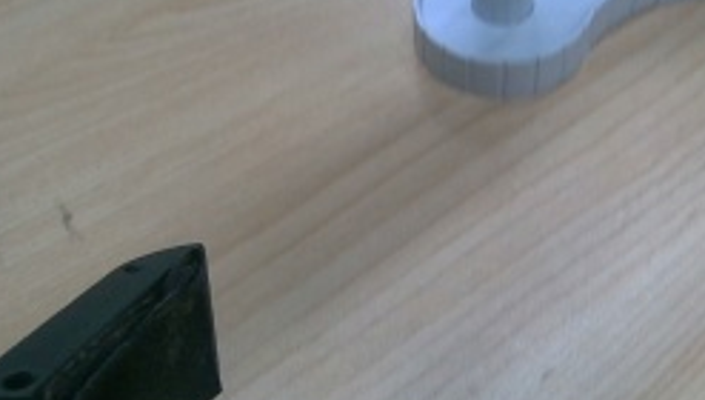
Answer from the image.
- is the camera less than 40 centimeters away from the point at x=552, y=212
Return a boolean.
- True
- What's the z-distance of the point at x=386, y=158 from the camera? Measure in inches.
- 7.4 inches
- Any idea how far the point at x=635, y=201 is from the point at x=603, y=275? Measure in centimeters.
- 2.6 centimeters
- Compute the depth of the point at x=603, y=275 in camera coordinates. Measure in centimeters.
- 15.6 centimeters
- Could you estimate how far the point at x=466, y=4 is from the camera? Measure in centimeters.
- 19.9 centimeters
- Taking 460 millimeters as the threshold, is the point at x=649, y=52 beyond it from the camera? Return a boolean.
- False
